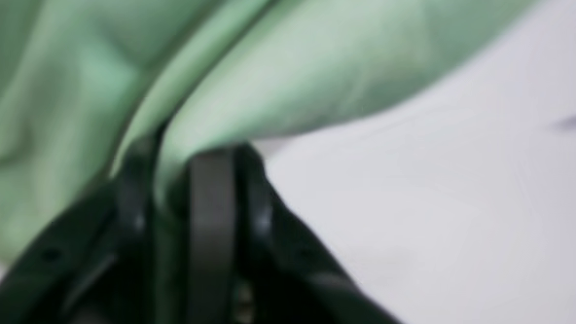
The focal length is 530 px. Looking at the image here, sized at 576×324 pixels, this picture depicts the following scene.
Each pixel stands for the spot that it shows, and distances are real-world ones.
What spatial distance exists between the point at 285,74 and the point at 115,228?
0.156 ft

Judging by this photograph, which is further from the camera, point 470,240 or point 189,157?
point 470,240

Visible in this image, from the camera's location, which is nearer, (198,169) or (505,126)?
(198,169)

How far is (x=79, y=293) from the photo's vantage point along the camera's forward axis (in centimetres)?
7.3

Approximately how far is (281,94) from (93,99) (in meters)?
0.043

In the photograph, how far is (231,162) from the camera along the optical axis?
99 millimetres

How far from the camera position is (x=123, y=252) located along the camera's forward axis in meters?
0.083

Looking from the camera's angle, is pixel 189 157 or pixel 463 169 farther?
pixel 463 169

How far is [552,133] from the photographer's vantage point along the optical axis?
0.135 metres

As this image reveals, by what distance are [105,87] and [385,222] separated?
7.9cm

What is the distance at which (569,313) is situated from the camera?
0.152 meters

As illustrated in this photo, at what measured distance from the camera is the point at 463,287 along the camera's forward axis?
0.495 feet

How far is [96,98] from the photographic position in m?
0.116

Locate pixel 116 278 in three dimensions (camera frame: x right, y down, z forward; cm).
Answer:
(-2.9, 1.9, 8.3)

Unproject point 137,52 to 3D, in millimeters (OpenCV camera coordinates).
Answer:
(-34, -24, 115)

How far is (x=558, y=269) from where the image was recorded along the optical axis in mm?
148

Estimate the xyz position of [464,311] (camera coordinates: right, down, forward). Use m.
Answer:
(0.047, 0.041, 0.154)

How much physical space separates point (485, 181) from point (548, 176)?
14mm

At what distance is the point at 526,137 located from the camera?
0.445 ft

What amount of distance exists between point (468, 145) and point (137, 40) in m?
0.081

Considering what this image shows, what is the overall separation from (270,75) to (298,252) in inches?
1.59
